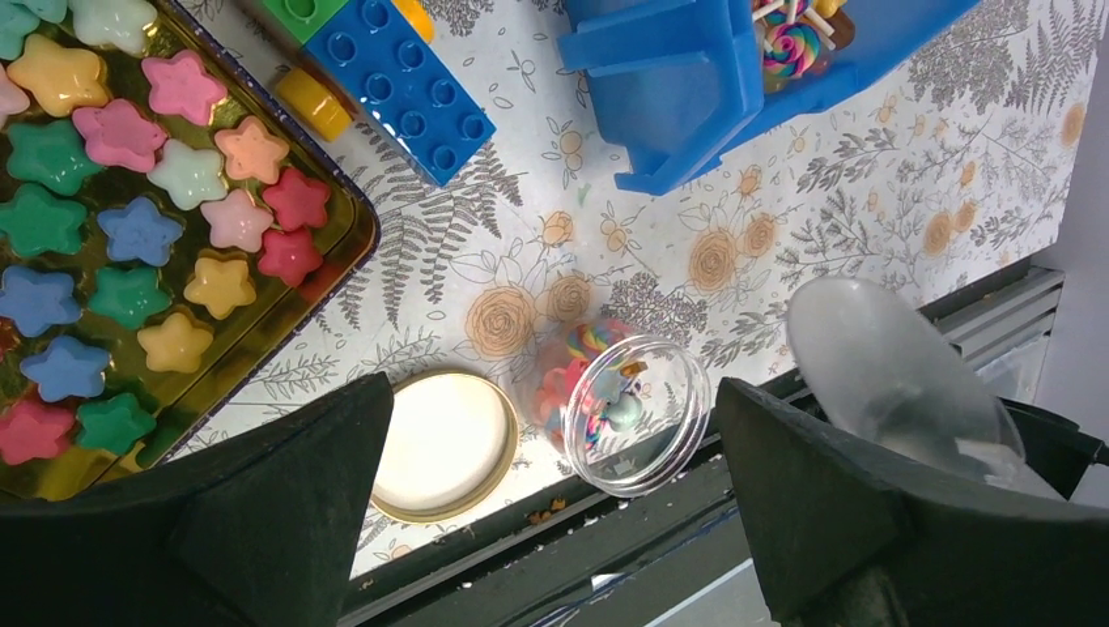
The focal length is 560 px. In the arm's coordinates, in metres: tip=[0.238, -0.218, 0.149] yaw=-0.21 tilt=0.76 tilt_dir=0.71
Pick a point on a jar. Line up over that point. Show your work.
Jar: pixel (614, 392)
Where the gripper would land: (404, 285)
Gap right in the image ~ 0.095 m
Gap up in the image ~ -0.061 m
Image right, in the arm's axes = (cos(yaw), sin(yaw)) = (cos(-0.21), sin(-0.21)) = (0.978, -0.208)
Image up, in the arm's axes = (-sin(yaw), cos(yaw)) = (0.208, 0.978)
Move = gap right * image right + gap up * image up = 0.095 * (0.978, -0.208) + (-0.061) * (0.208, 0.978) = (0.080, -0.079) m
Target = tip + move = (0.238, -0.218) + (0.080, -0.079) = (0.318, -0.297) m
Length of the move = sqrt(0.080**2 + (-0.079)**2) = 0.112 m
Already lined up (within 0.02 m)? 0.112 >= 0.02, so no
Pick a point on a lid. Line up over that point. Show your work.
Lid: pixel (451, 438)
Where the gripper would land: (404, 285)
Gap right in the image ~ 0.018 m
Gap up in the image ~ -0.085 m
Image right, in the arm's axes = (cos(yaw), sin(yaw)) = (cos(-0.21), sin(-0.21)) = (0.978, -0.208)
Image up, in the arm's axes = (-sin(yaw), cos(yaw)) = (0.208, 0.978)
Move = gap right * image right + gap up * image up = 0.018 * (0.978, -0.208) + (-0.085) * (0.208, 0.978) = (0.000, -0.087) m
Target = tip + move = (0.238, -0.218) + (0.000, -0.087) = (0.238, -0.305) m
Length of the move = sqrt(0.000**2 + (-0.087)**2) = 0.087 m
Already lined up (within 0.02 m)? 0.087 >= 0.02, so no
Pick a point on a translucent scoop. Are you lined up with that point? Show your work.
Translucent scoop: pixel (899, 391)
Where the gripper would land: (404, 285)
Gap right in the image ~ 0.145 m
Gap up in the image ~ -0.026 m
Image right, in the arm's axes = (cos(yaw), sin(yaw)) = (cos(-0.21), sin(-0.21)) = (0.978, -0.208)
Image up, in the arm's axes = (-sin(yaw), cos(yaw)) = (0.208, 0.978)
Move = gap right * image right + gap up * image up = 0.145 * (0.978, -0.208) + (-0.026) * (0.208, 0.978) = (0.136, -0.056) m
Target = tip + move = (0.238, -0.218) + (0.136, -0.056) = (0.374, -0.274) m
Length of the move = sqrt(0.136**2 + (-0.056)**2) = 0.147 m
Lined up (within 0.02 m)? 0.147 >= 0.02, so no
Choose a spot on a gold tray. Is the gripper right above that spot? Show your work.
Gold tray: pixel (178, 397)
Where the gripper would land: (404, 285)
Gap right in the image ~ -0.095 m
Gap up in the image ~ -0.033 m
Image right, in the arm's axes = (cos(yaw), sin(yaw)) = (cos(-0.21), sin(-0.21)) = (0.978, -0.208)
Image up, in the arm's axes = (-sin(yaw), cos(yaw)) = (0.208, 0.978)
Move = gap right * image right + gap up * image up = -0.095 * (0.978, -0.208) + (-0.033) * (0.208, 0.978) = (-0.100, -0.013) m
Target = tip + move = (0.238, -0.218) + (-0.100, -0.013) = (0.138, -0.231) m
Length of the move = sqrt((-0.100)**2 + (-0.013)**2) = 0.101 m
Lined up (within 0.02 m)? 0.101 >= 0.02, so no
